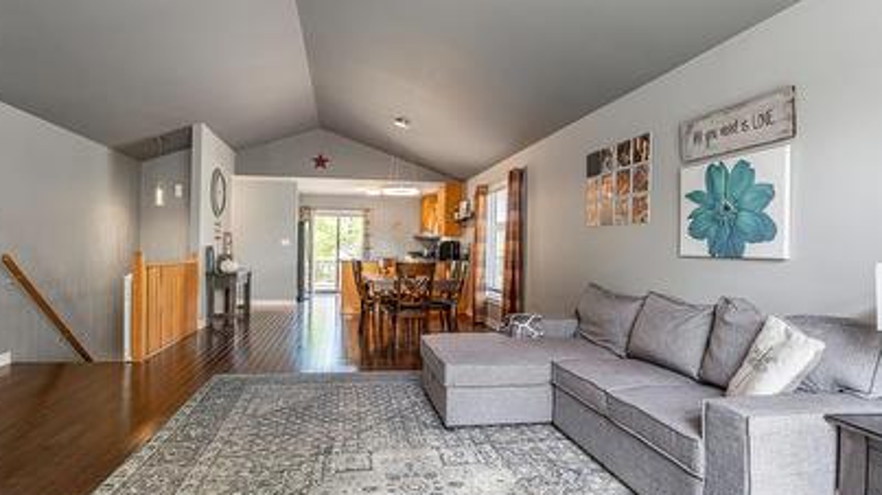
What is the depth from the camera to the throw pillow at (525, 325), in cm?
406.2
